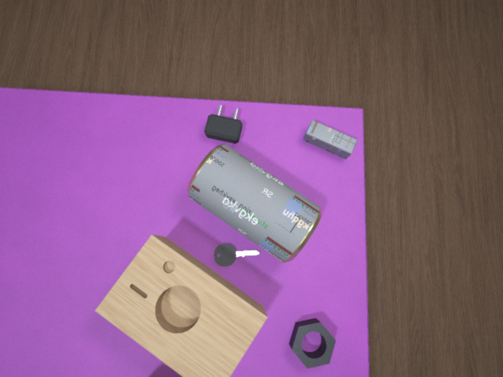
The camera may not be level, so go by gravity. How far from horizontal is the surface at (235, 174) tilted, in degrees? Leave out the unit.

12

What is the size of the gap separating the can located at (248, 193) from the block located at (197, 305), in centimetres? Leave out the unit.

4.7

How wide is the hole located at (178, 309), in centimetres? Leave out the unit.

4.0

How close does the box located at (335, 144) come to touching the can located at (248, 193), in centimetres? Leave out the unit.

6.5

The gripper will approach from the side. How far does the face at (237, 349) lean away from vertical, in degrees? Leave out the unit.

90

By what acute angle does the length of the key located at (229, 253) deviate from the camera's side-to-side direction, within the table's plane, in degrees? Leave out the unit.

3

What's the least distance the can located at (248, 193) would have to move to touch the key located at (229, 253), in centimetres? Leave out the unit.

1.5

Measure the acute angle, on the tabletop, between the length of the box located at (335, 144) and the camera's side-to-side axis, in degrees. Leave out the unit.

25

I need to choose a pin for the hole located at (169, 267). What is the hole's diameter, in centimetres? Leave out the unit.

1.1

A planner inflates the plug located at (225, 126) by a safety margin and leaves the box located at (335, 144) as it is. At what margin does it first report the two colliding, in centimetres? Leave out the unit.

7.1

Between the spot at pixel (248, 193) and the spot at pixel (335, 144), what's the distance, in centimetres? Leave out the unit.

12.2

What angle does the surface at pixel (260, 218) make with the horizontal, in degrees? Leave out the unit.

24

